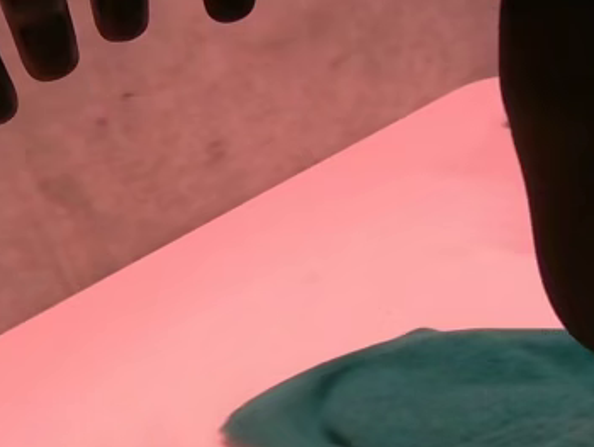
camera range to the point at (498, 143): 70 centimetres.
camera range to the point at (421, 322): 43 centimetres.
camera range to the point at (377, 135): 90 centimetres.
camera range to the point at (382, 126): 91 centimetres.
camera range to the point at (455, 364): 34 centimetres.
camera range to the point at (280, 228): 68 centimetres.
